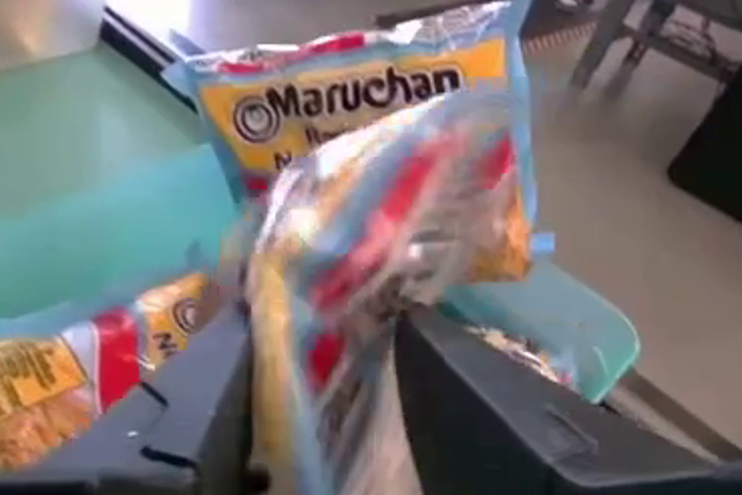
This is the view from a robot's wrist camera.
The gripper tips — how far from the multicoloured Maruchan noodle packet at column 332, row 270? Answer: 14 millimeters
